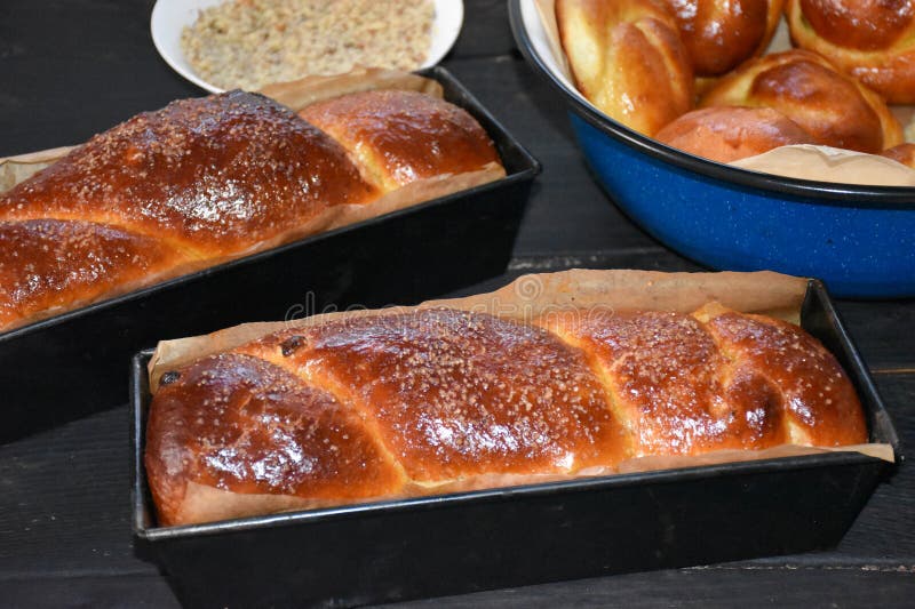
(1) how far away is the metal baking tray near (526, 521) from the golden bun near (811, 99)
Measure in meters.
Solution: 0.272 meters
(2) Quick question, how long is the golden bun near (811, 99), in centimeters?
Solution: 9.2 centimeters
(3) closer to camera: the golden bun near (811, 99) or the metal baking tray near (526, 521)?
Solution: The metal baking tray
